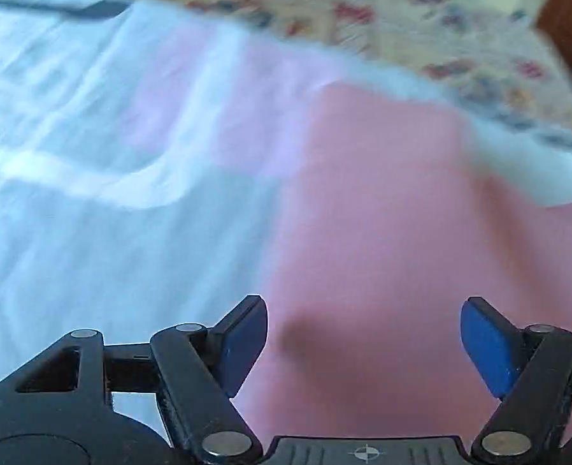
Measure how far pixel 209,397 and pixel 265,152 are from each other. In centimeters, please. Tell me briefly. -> The direct distance between pixel 209,397 and pixel 265,152 works out to 23 centimeters.
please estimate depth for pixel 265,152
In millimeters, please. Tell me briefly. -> The range from the camera to pixel 265,152 is 300 millimeters.
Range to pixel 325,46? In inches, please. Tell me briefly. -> The distance from the camera to pixel 325,46 is 41 inches.
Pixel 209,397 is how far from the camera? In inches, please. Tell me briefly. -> The camera sees pixel 209,397 at a depth of 3 inches.
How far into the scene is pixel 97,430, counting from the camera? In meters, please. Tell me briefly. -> From the viewpoint of this photo, pixel 97,430 is 0.07 meters away.
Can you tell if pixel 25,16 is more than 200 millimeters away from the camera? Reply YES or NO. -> YES
